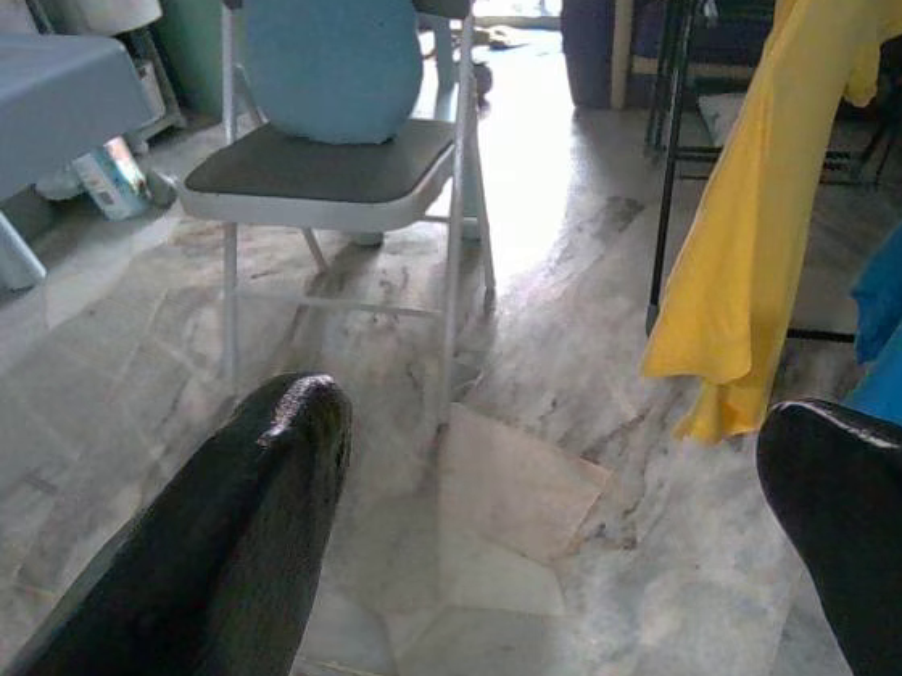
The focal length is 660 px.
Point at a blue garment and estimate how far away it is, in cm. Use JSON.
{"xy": [334, 61], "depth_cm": 97.6}
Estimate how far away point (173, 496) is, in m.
0.070
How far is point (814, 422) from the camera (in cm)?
8.9
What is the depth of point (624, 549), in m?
0.950
